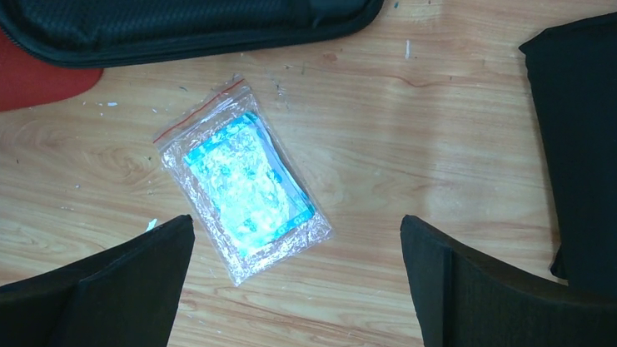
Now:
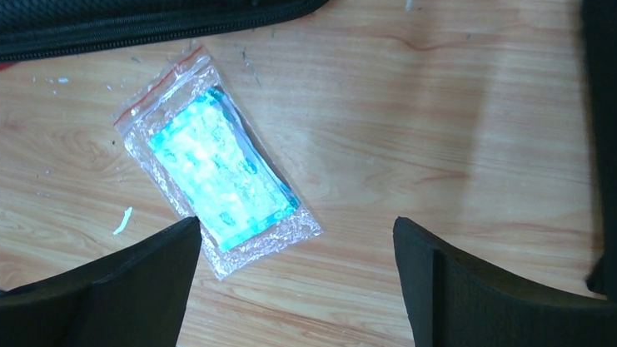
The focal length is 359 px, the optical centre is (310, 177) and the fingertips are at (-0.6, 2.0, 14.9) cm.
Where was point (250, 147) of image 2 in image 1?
[277, 161]
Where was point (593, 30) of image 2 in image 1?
[537, 75]
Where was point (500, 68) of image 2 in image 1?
[475, 101]
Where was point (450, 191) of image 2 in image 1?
[440, 197]
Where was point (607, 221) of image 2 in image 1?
[560, 218]
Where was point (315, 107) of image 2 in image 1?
[334, 129]
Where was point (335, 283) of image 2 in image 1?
[344, 284]
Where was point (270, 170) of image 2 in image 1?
[293, 181]
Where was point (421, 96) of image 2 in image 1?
[418, 120]
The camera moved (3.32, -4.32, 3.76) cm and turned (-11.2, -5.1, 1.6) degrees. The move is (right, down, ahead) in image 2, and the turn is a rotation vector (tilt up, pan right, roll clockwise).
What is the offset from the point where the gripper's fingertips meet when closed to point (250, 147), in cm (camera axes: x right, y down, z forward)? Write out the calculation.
In image 1: (277, 161)
Lens distortion: small
Without the rotation = (277, 161) rotated by (11.2, 5.1, -1.6) degrees = (307, 90)
Parallax in x = 307 − 250 = 57 px
Pixels from centre = 307 − 310 = -3 px
Depth = (focal length × move right − pixels from centre × move ahead) ÷ parallax = (359 × 3.32 − (-3) × 3.76) ÷ 57 = (1191.88 − (-11.28)) ÷ 57 = 1203.16 ÷ 57 = 21.1 cm
Right of the camera = (x − centre x) × depth ÷ focal length = (250 − 310) × 21.1 ÷ 359 = -3.5 cm
Down from the camera = (y − centre y) × depth ÷ focal length = (147 − 177) × 21.1 ÷ 359 = -1.8 cm
Offset = (right, down, depth) − fingertips = (-3.5, -1.8, 21.1) − (-0.6, 2.0, 14.9) = (-2.9, -3.8, 6.2) cm
Is that point where the fingertips would close? no
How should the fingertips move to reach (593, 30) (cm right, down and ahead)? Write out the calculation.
In image 1: (537, 75)
Lens distortion: small
Without the rotation = (537, 75) rotated by (11.2, 5.1, -1.6) degrees = (603, -25)
Parallax in y = -25 − 30 = -55 px
Pixels from centre = -25 − 177 = -202 px
Depth = (focal length × move down − pixels from centre × move ahead) ÷ parallax = (359 × (-4.32) − (-202) × 3.76) ÷ (-55) = (-1550.88 − (-759.52)) ÷ (-55) = -791.36 ÷ (-55) = 14.4 cm
Right of the camera ≈ 11.5 cm
Down from the camera ≈ -6.0 cm
Offset = (right, down, depth) − fingertips = (11.5, -6.0, 14.4) − (-0.6, 2.0, 14.9) = (12.1, -8.0, -0.5) cm
Is that point where the fingertips would close? no
